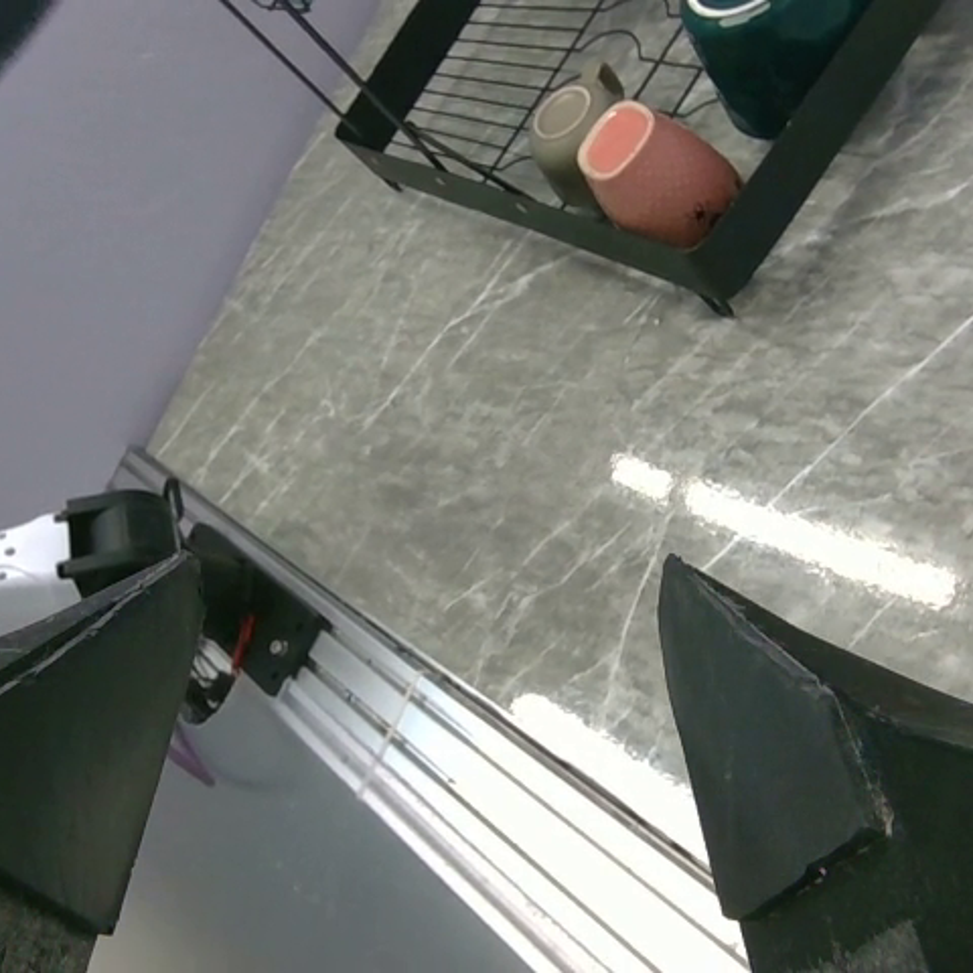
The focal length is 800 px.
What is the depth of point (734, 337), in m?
0.460
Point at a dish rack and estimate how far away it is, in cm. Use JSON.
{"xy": [444, 106], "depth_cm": 70.7}
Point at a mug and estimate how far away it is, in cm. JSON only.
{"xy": [566, 116], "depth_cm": 49.5}
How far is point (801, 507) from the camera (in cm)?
40.4
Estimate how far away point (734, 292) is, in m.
0.439
